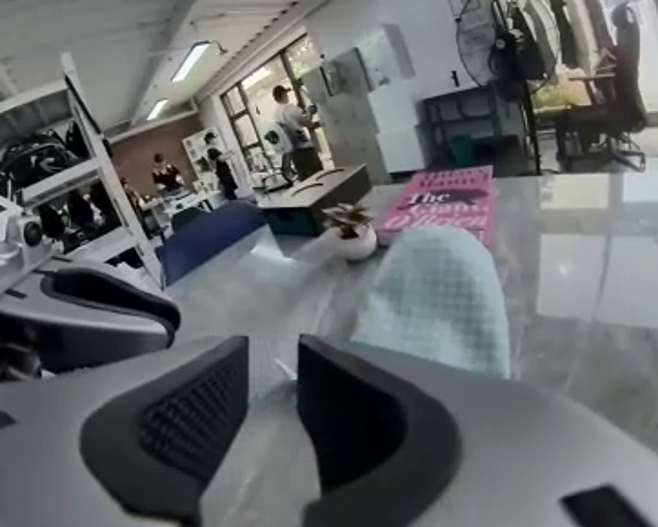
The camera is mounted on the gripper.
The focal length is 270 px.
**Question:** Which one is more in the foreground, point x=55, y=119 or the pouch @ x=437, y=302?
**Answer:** pouch @ x=437, y=302

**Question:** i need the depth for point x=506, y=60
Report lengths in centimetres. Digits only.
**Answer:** 190.5

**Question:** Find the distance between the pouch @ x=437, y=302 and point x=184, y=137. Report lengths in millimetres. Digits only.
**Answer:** 5028

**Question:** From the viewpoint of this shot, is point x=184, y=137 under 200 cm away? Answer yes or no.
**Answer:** no

